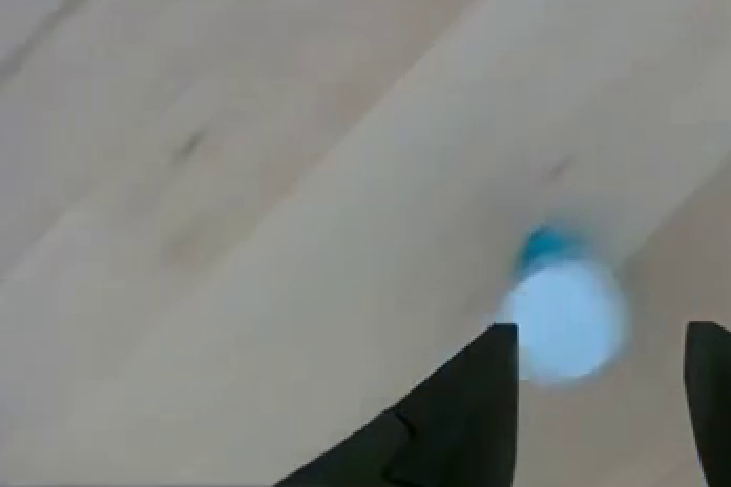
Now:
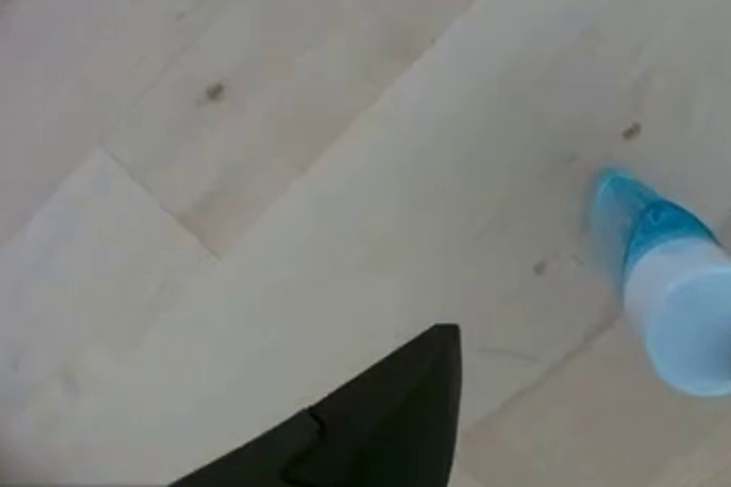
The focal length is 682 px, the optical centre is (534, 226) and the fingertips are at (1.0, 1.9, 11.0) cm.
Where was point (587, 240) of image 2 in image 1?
[521, 268]
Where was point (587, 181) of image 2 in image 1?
[521, 216]
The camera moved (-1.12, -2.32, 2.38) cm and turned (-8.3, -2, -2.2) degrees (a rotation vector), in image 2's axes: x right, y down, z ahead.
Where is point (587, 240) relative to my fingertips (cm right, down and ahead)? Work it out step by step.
Match in image 1: (521, 268)
Lens distortion: small
With the camera's turn undone = (521, 268) rotated by (8.3, 2, 2.2) degrees = (545, 169)
Shift in y = 169 - 240 = -71 px
Pixels from centre = 169 - 226 = -57 px
Depth = (focal length × move down - pixels from centre × move ahead) / shift = (682 × (-2.32) - (-57) × 2.38) / (-71) = (-1582.24 - (-135.66)) / (-71) = -1446.58 / (-71) = 20.4 cm
Right of the camera = (x - centre x) × depth / focal length = (587 - 534) × 20.4 / 682 = 1.6 cm
Down from the camera = (y - centre y) × depth / focal length = (240 - 226) × 20.4 / 682 = 0.4 cm
From the fingertips = (right, down, depth) - fingertips = (1.6, 0.4, 20.4) - (1.0, 1.9, 11.0) = (0.6, -1.5, 9.4) cm
Between the fingers? no
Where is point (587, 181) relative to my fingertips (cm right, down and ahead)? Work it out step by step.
Match in image 1: (521, 216)
Lens distortion: small
With the camera's turn undone = (521, 216) rotated by (8.3, 2, 2.2) degrees = (547, 116)
Shift in y = 116 - 181 = -65 px
Pixels from centre = 116 - 226 = -110 px
Depth = (focal length × move down - pixels from centre × move ahead) / shift = (682 × (-2.32) - (-110) × 2.38) / (-65) = (-1582.24 - (-261.8)) / (-65) = -1320.44 / (-65) = 20.3 cm
Right of the camera = (x - centre x) × depth / focal length = (587 - 534) × 20.3 / 682 = 1.6 cm
Down from the camera = (y - centre y) × depth / focal length = (181 - 226) × 20.3 / 682 = -1.3 cm
From the fingertips = (right, down, depth) - fingertips = (1.6, -1.3, 20.3) - (1.0, 1.9, 11.0) = (0.6, -3.2, 9.3) cm
Between the fingers? no
